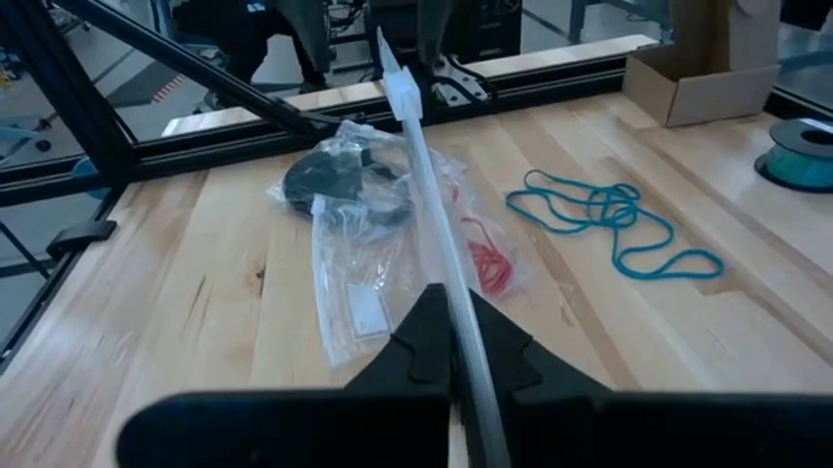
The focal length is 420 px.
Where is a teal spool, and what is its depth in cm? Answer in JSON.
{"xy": [797, 164], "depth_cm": 34.7}
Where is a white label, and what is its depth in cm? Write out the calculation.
Location: (362, 297)
Edge pixels: (350, 311), (382, 305)
Size in pixels = sqrt((382 - 350)^2 + (311 - 305)^2) = 33 px
Real size ≈ 2.3 cm
Depth = focal length * real size / size in pixels = 420 * 2.3 / 33 = 29.3 cm
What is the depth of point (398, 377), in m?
0.061
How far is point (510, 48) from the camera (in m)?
1.940
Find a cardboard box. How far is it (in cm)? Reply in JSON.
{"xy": [700, 79], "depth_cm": 42.0}
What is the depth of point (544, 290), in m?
0.303
